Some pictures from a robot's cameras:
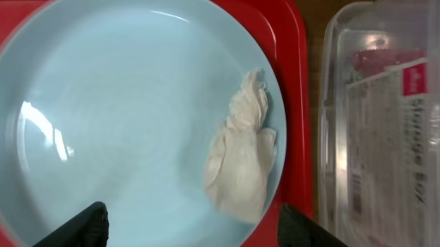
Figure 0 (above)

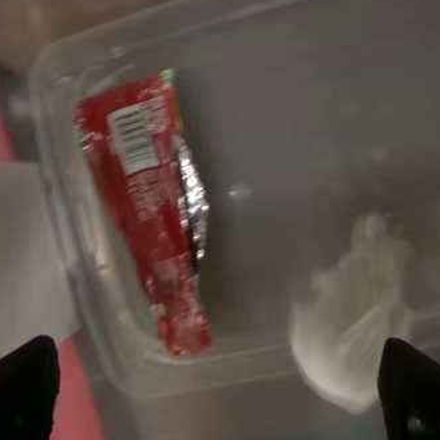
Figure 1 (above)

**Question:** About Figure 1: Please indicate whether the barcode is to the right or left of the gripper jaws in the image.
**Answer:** left

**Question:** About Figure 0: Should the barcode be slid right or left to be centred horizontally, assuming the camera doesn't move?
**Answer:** left

